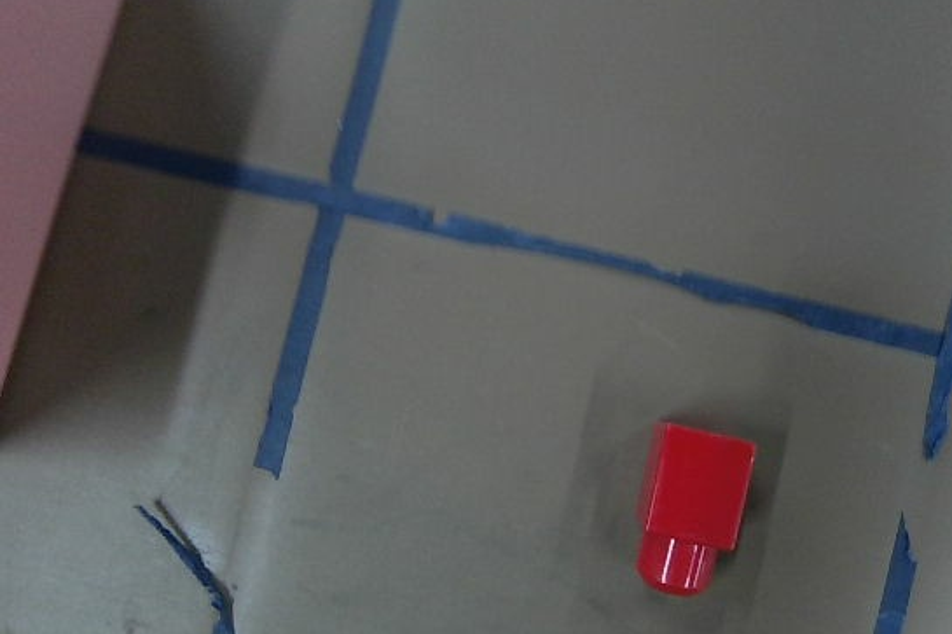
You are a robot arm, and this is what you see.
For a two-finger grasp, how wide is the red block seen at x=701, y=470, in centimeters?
Approx. 3.2 cm
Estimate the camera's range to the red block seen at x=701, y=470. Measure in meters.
Approx. 0.254 m
